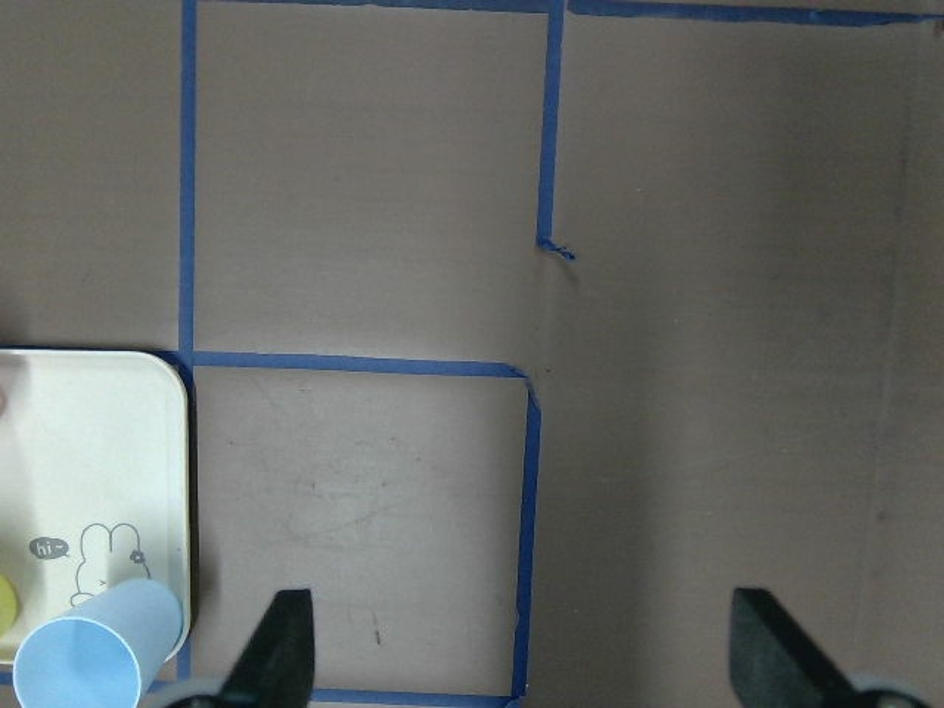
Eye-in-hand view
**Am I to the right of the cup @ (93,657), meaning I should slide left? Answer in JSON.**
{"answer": true}

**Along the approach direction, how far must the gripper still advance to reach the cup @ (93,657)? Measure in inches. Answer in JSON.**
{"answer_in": 11.0}

